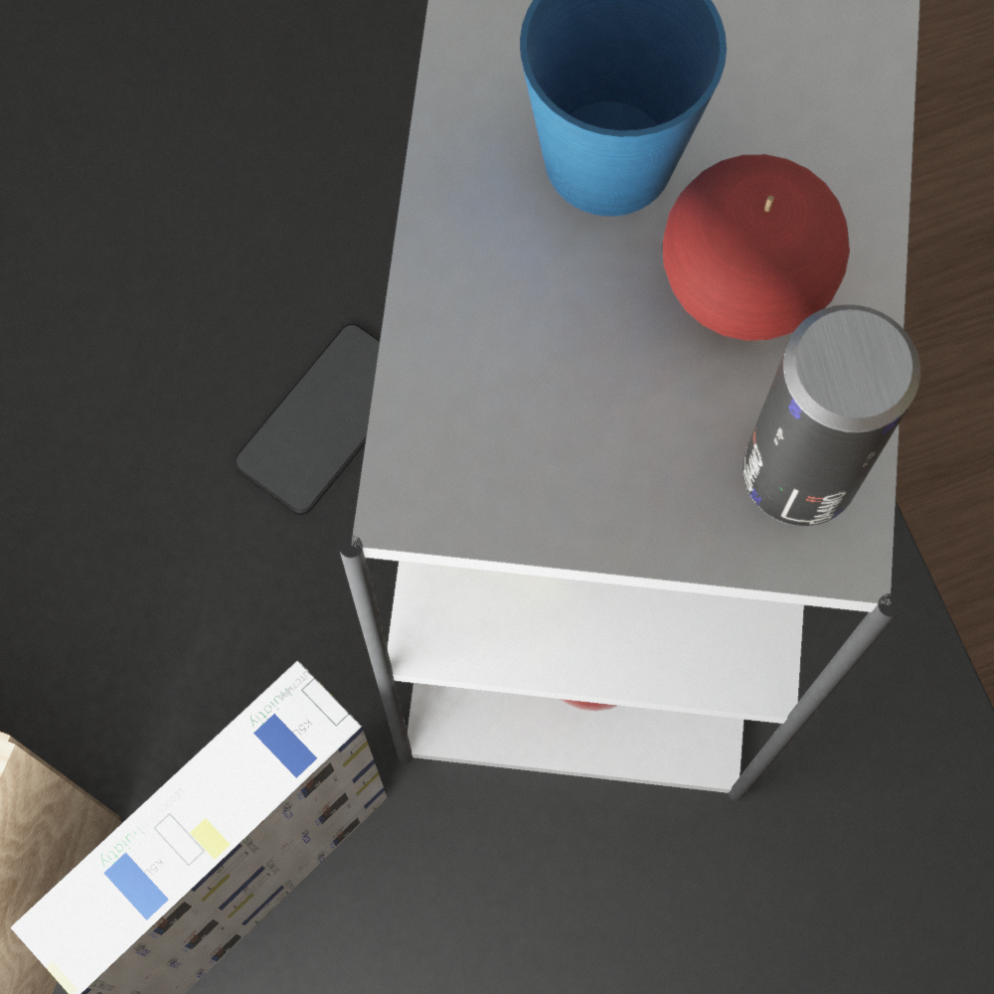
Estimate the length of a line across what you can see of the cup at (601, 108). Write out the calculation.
Physical size ≈ 7.5 cm
Opposite edges: (532, 108), (705, 108)
Size in the image = 705 - 532 = 173 px
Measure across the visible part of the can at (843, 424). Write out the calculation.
Physical size ≈ 5.3 cm
Opposite edges: (772, 382), (883, 449)
Size in the image = √((883 - 772)² + (449 - 382)²) = 130 px
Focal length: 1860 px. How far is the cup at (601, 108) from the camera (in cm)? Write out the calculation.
Depth = focal length × physical size / size in the image = 1860 × 7.5 / 173 = 80.6 cm
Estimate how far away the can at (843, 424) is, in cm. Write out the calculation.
Depth = focal length × physical size / size in the image = 1860 × 5.3 / 130 = 75.8 cm
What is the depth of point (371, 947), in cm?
131.7
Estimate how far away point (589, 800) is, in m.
1.349
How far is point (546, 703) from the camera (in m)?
1.356
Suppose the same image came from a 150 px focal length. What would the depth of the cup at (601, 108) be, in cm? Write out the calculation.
Depth = focal length × physical size / size in the image = 150 × 7.5 / 173 = 6.5 cm
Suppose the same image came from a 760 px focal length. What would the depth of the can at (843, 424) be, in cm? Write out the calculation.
Depth = focal length × physical size / size in the image = 760 × 5.3 / 130 = 31.0 cm
